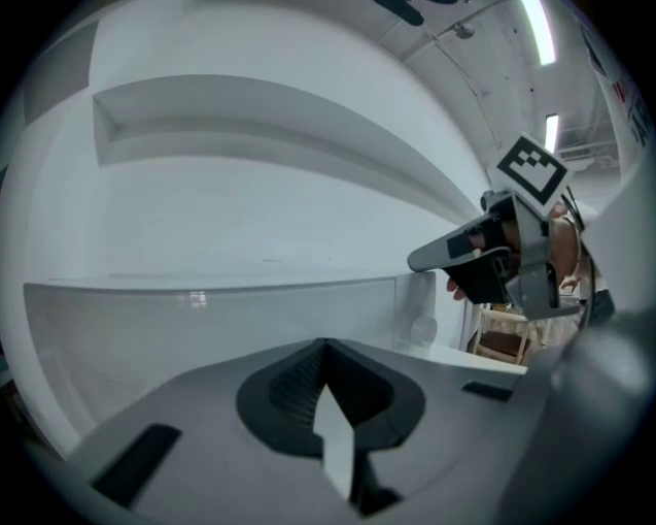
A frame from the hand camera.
Give me the range from the camera to the spot at pixel (213, 150). (Unit: centimeters) A rough figure will do. Just the number. -> 31
Depth reading at the spot at pixel (369, 375) (centimeters)? A rough figure will do. Just the number. -> 7
How long would a straight line from the spot at pixel (369, 375) to the spot at pixel (213, 150) be (centimeters)? A rough figure will do. Just the number. -> 56
Find the depth of the spot at pixel (276, 228). (Unit: centimeters) A rough figure will do. Just the number. -> 40
The spot at pixel (384, 214) and the spot at pixel (279, 168): which one is nearer to the camera? -> spot at pixel (279, 168)
In terms of distance to the camera, which is greater: the spot at pixel (382, 215) or the spot at pixel (240, 227)? -> spot at pixel (382, 215)
Estimate the distance that separates the spot at pixel (382, 215) and the spot at pixel (240, 227). (Unit: centimeters) A rough figure will do. Just the number. -> 52
